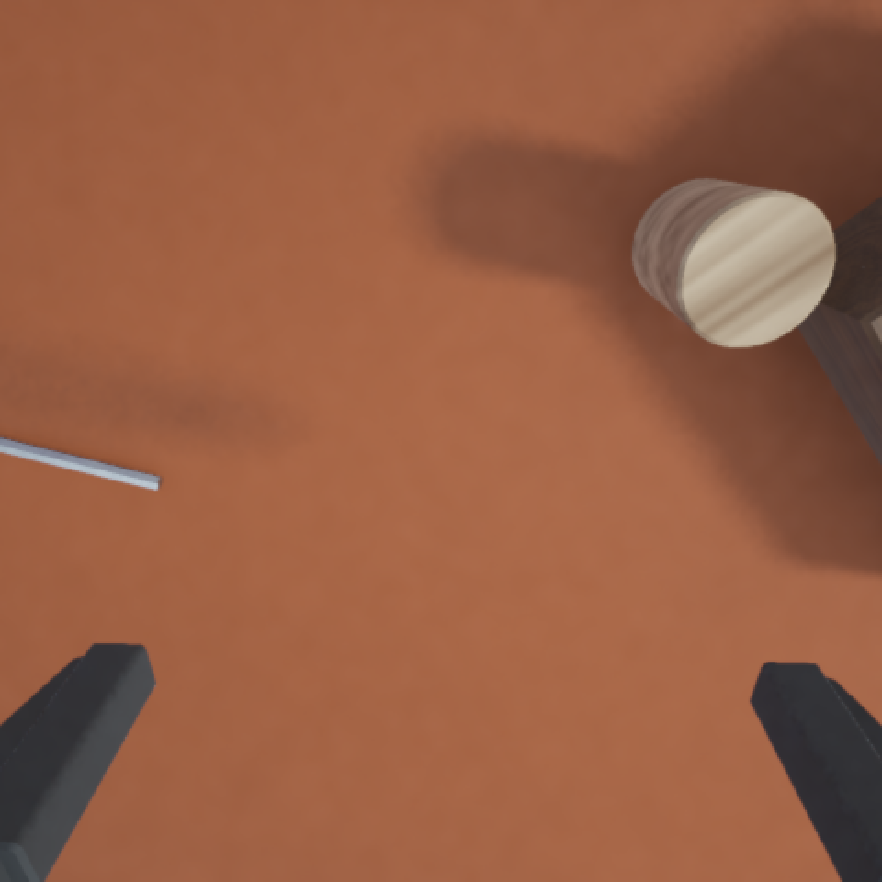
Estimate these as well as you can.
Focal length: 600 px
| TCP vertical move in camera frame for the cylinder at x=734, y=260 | Up |
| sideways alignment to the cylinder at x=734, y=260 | Right 40 mm |
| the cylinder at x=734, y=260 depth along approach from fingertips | 29 mm |
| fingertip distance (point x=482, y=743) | 109 mm |
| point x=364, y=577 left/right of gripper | Left |
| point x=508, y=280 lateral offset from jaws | Right 10 mm |
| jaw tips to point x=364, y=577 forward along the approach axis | 56 mm |
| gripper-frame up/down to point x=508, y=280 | Up 43 mm |
